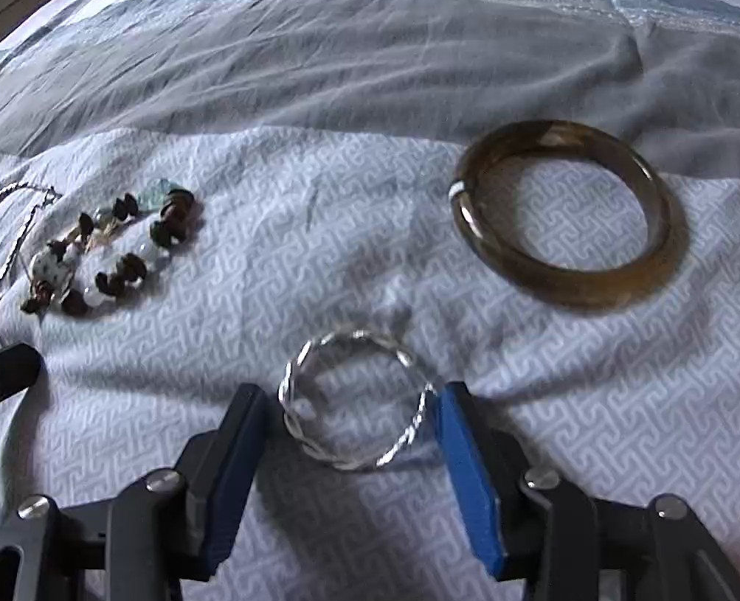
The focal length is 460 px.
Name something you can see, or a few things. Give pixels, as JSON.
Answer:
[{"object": "dark brown bangle", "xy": [569, 220]}, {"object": "thin twisted silver bangle", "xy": [359, 335]}]

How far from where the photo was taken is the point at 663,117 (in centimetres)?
15.3

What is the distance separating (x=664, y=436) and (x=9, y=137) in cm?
40.6

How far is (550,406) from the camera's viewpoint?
0.105 meters

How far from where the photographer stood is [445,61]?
190mm

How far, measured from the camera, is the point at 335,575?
3.58 inches

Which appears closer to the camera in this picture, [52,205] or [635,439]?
[635,439]

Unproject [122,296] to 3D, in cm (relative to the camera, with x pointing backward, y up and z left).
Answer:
(-14.2, 0.1, 8.6)

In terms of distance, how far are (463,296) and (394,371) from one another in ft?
0.096

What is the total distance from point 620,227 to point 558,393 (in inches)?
2.42

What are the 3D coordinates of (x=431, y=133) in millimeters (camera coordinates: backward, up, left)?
(-162, 63, -23)

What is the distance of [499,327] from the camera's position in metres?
0.119

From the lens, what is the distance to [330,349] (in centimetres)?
12.2

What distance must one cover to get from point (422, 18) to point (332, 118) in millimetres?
108

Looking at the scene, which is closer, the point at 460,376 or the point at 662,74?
the point at 460,376

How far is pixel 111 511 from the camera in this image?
2.52 inches

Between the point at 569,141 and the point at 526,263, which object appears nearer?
the point at 526,263

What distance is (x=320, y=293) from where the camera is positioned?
0.430ft
